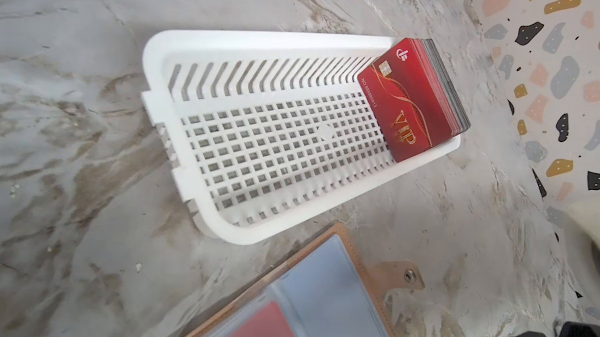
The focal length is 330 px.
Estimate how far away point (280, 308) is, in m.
0.192
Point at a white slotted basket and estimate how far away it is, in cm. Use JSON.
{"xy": [259, 112], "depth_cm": 23.0}
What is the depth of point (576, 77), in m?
0.547
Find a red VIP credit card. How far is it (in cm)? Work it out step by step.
Position in the image: (404, 81)
Opposite edges: (390, 49), (434, 145)
Apparent size = sqrt((434 - 390)^2 + (145 - 49)^2) = 106 px
Physical size: about 8.7 cm
Distance from the camera = focal length * physical size / apparent size = 330 * 8.7 / 106 = 27.1 cm
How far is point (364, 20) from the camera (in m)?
0.353
